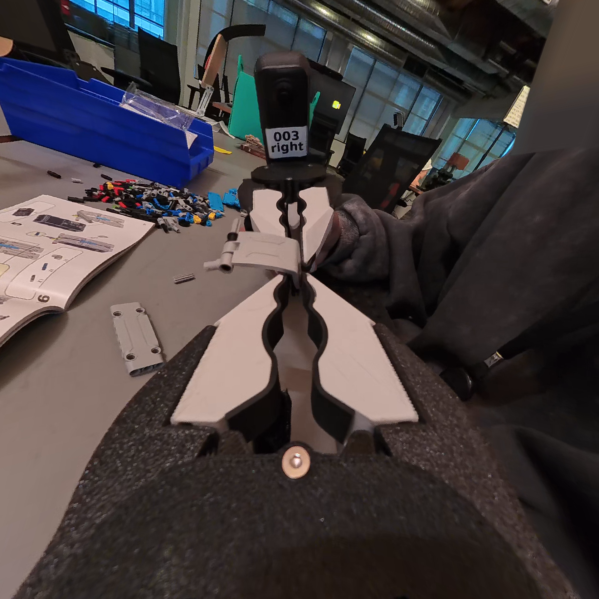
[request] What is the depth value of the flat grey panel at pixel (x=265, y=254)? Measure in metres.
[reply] 0.130 m.
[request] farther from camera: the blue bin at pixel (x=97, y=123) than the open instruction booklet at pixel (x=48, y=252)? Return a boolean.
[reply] True
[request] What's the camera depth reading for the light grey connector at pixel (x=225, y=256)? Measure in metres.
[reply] 0.127 m.
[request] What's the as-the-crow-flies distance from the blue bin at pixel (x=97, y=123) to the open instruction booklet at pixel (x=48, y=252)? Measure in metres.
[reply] 0.319 m.
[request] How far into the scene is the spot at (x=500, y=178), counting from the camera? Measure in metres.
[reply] 0.290 m.
